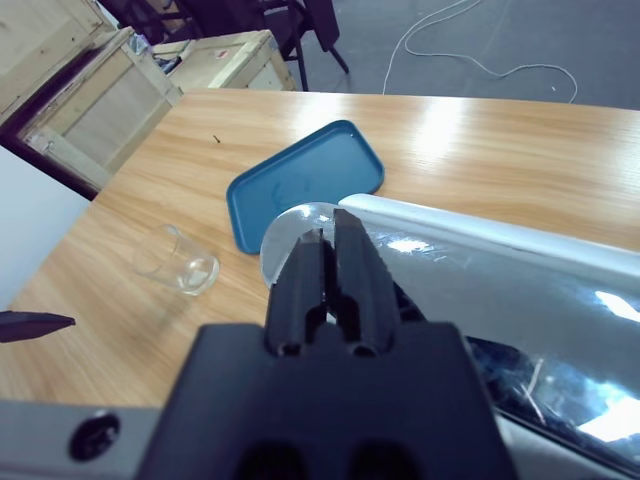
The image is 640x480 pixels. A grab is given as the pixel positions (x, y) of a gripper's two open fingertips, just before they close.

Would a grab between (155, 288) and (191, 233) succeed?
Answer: Yes

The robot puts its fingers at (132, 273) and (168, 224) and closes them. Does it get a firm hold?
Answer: No

